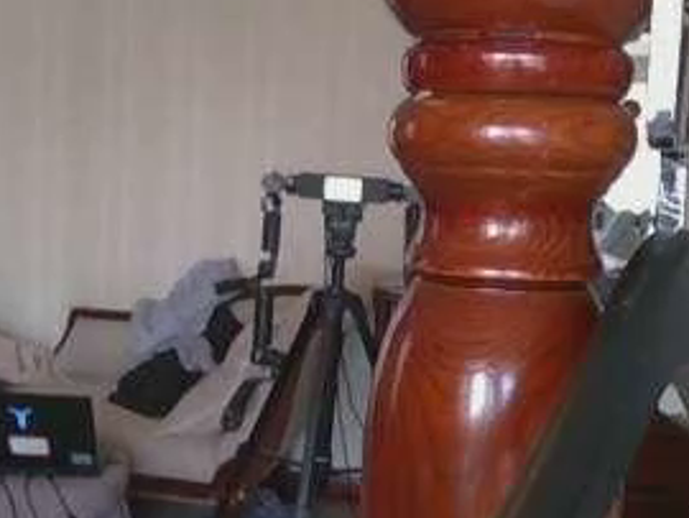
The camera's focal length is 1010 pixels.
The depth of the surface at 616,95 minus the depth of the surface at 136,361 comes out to -3279 millimeters.
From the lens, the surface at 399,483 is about 292 millimeters away.
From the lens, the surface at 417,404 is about 289 millimeters away.
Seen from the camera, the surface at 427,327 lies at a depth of 293 millimeters.
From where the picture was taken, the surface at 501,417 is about 280 millimeters away.
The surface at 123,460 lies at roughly 2690 millimeters from the camera.
